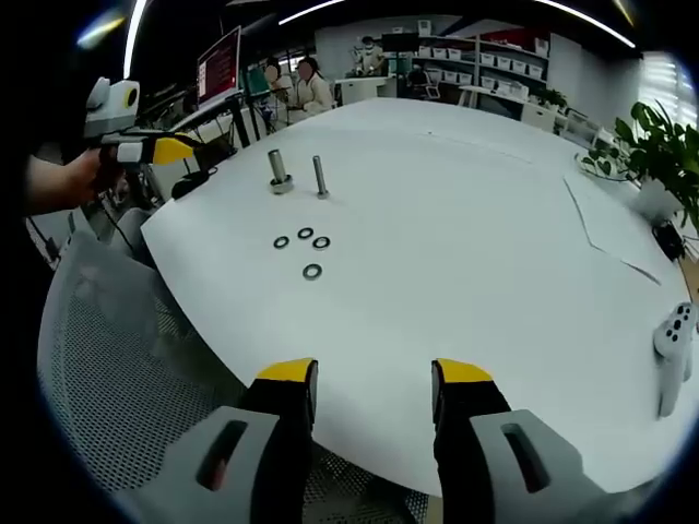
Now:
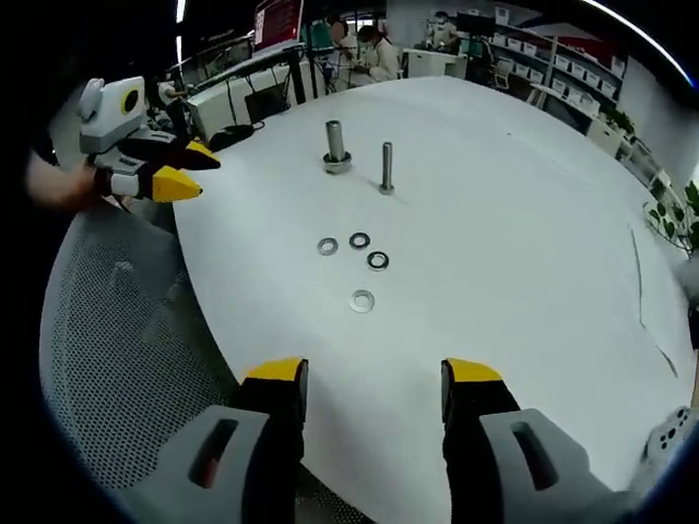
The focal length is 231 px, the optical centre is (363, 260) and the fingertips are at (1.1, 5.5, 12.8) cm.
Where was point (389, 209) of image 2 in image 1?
[327, 208]
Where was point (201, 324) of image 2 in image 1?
[193, 335]
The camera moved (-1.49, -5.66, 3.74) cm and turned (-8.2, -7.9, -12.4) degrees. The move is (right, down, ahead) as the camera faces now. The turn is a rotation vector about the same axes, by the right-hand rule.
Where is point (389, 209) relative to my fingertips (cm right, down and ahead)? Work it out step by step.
In image 1: (327, 208)
Lens distortion: small
Corrected for the turn = (327, 208) rotated by (8.2, 7.9, 12.4) degrees = (374, 169)
Disparity in y = 169 - 209 = -40 px
Pixels from centre = 169 - 260 = -91 px
Depth = (focal length * move down - pixels from centre * move ahead) / disparity = (231 * (-5.66) - (-91) * 3.74) / (-40) = (-1307.46 - (-340.34)) / (-40) = -967.12 / (-40) = 24.2 cm
Right of the camera: about 2.8 cm
Down from the camera: about -5.5 cm
From the fingertips = (right, down, depth) - fingertips = (2.8, -5.5, 24.2) - (1.1, 5.5, 12.8) = (1.7, -11.0, 11.4) cm
Between the fingers? no
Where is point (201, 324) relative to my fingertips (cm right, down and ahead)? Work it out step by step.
In image 1: (193, 335)
Lens distortion: too large to triangulate
Depth: about 17.4 cm
Right of the camera: about -15.5 cm
Down from the camera: about 6.2 cm
From the fingertips = (right, down, depth) - fingertips = (-15.5, 6.2, 17.4) - (1.1, 5.5, 12.8) = (-16.6, 0.7, 4.6) cm
Between the fingers? no
